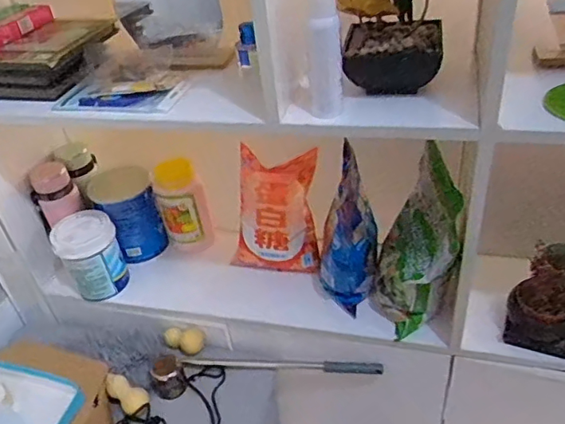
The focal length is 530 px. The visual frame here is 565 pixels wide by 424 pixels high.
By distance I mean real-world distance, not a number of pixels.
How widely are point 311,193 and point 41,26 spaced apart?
0.56 meters

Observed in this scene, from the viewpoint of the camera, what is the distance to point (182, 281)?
3.715ft

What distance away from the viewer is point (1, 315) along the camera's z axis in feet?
3.51

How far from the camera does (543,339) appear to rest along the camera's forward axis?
856 mm

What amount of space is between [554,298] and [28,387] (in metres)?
0.83

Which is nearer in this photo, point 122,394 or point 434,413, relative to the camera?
point 122,394

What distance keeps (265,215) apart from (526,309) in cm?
47.5

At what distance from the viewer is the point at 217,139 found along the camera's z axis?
1.05 m

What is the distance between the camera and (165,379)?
3.000 ft

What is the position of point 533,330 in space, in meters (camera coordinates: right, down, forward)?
(0.406, 0.192, 0.858)

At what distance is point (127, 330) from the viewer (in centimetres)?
98.2

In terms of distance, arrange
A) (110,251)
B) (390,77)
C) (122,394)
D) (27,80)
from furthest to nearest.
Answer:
1. (110,251)
2. (122,394)
3. (27,80)
4. (390,77)

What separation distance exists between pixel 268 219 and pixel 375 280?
23.0 cm

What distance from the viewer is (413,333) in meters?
0.92

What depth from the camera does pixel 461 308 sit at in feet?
2.89

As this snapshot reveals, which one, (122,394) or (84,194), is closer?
(122,394)

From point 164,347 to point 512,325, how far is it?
610mm

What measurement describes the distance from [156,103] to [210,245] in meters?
0.43

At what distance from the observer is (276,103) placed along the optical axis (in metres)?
0.69

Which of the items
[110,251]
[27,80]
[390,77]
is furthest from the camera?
[110,251]

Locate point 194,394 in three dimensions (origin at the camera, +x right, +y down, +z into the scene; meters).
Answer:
(-0.156, 0.322, 0.937)

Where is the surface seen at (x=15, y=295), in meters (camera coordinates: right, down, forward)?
(-0.548, 0.171, 1.088)

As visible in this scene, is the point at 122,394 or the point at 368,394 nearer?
the point at 122,394
